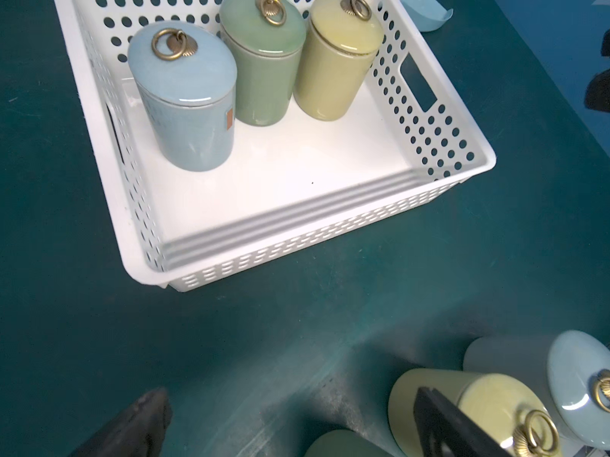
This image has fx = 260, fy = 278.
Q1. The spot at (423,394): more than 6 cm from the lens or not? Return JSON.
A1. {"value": true}

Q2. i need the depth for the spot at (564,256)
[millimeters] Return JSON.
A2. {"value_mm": 362}

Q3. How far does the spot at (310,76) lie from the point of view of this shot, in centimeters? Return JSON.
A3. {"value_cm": 28}

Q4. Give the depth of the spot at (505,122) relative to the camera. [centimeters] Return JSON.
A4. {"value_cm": 43}

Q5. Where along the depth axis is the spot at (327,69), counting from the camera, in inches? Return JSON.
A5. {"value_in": 11}

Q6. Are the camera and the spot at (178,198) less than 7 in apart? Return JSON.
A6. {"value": false}

